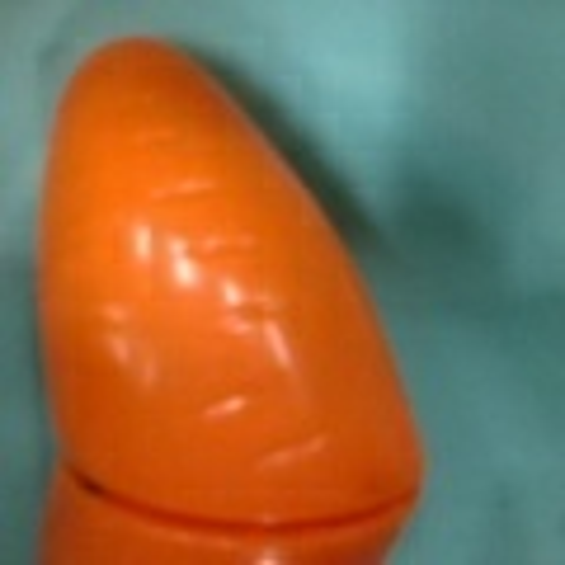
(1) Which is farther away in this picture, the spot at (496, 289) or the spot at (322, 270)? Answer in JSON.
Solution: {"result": "spot at (496, 289)"}
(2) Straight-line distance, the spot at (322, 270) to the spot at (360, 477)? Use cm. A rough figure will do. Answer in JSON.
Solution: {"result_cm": 2}
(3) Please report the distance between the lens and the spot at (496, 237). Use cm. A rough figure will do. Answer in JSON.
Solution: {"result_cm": 9}
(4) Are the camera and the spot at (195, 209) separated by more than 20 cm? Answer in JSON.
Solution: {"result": false}
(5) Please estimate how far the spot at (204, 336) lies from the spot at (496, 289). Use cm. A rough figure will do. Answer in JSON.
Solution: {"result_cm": 5}
